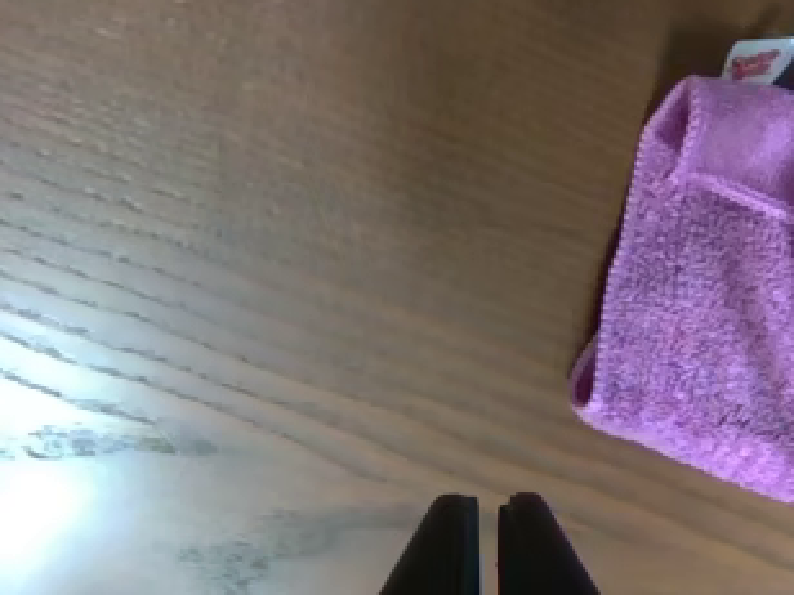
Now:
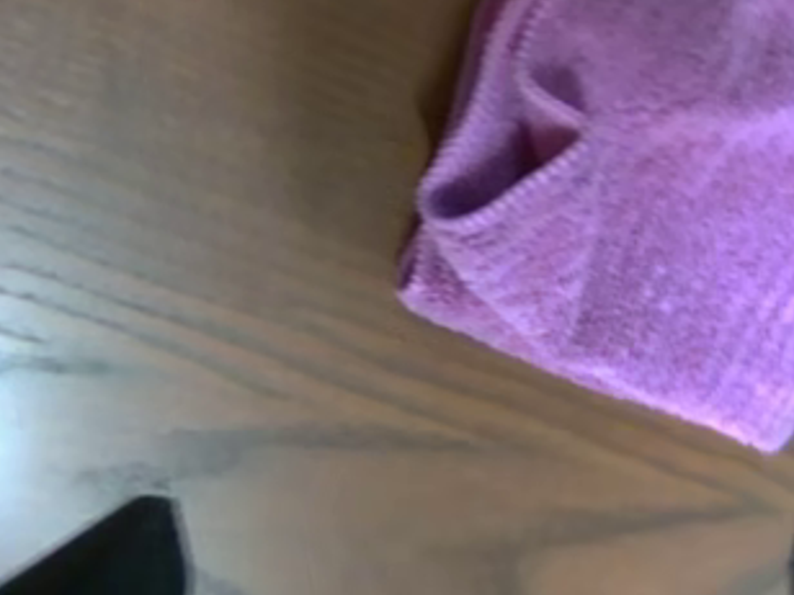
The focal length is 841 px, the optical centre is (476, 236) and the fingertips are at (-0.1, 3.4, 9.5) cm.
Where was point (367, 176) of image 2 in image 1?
[466, 263]
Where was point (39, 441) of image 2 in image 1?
[146, 519]
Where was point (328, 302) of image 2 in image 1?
[426, 385]
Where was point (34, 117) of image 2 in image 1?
[151, 208]
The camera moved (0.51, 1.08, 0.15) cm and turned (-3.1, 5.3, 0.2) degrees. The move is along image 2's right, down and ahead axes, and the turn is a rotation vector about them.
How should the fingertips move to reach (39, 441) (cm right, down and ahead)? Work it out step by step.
In image 1: (146, 519)
Lens distortion: small
Without the rotation = (146, 519) rotated by (3.1, -5.3, -0.2) degrees = (60, 481)
Parallax in y = 481 - 441 = 40 px
Pixels from centre = 481 - 236 = 245 px
Depth = (focal length * move down - pixels from centre * move ahead) / parallax = (841 * 1.08 - 245 * 0.15) / 40 = (908.28 - 36.75) / 40 = 871.53 / 40 = 21.8 cm
Right of the camera = (x - centre x) * depth / focal length = (39 - 476) * 21.8 / 841 = -11.3 cm
Down from the camera = (y - centre y) * depth / focal length = (441 - 236) * 21.8 / 841 = 5.3 cm
From the fingertips = (right, down, depth) - fingertips = (-11.3, 5.3, 21.8) - (-0.1, 3.4, 9.5) = (-11.2, 1.9, 12.3) cm
Would the fingertips close on that exact spot? no
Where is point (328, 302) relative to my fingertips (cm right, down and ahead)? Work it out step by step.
In image 1: (426, 385)
Lens distortion: small
Without the rotation = (426, 385) rotated by (3.1, -5.3, -0.2) degrees = (348, 340)
Parallax in y = 340 - 302 = 38 px
Pixels from centre = 340 - 236 = 104 px
Depth = (focal length * move down - pixels from centre * move ahead) / parallax = (841 * 1.08 - 104 * 0.15) / 38 = (908.28 - 15.6) / 38 = 892.68 / 38 = 23.5 cm
Right of the camera = (x - centre x) * depth / focal length = (328 - 476) * 23.5 / 841 = -4.1 cm
Down from the camera = (y - centre y) * depth / focal length = (302 - 236) * 23.5 / 841 = 1.8 cm
From the fingertips = (right, down, depth) - fingertips = (-4.1, 1.8, 23.5) - (-0.1, 3.4, 9.5) = (-4.0, -1.6, 14.0) cm
Would the fingertips close on that exact spot? no
